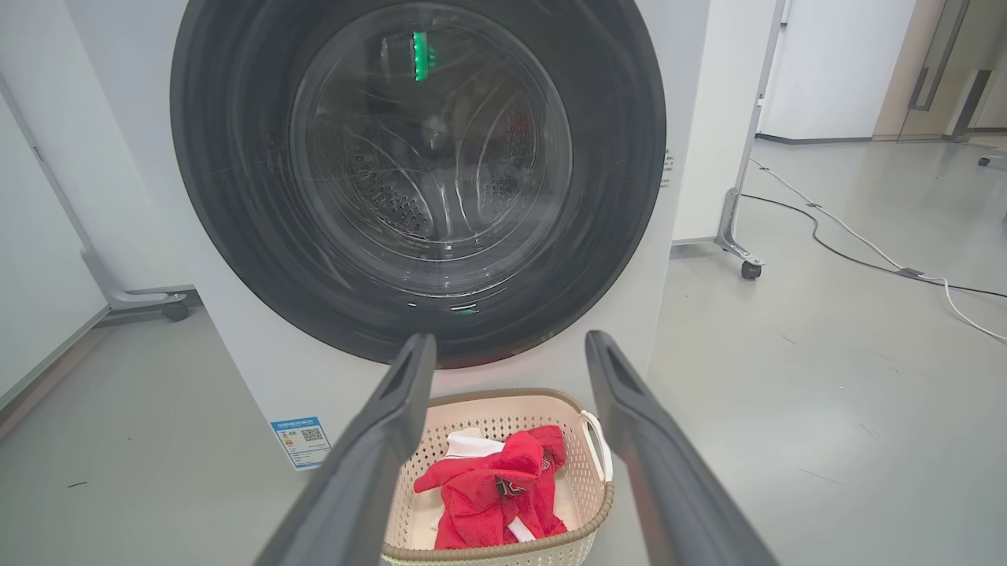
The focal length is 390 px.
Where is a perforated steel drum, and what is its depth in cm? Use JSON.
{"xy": [410, 204], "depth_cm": 46.6}
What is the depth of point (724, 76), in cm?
94.0
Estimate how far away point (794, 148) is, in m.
2.717
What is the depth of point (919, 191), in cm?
181.5
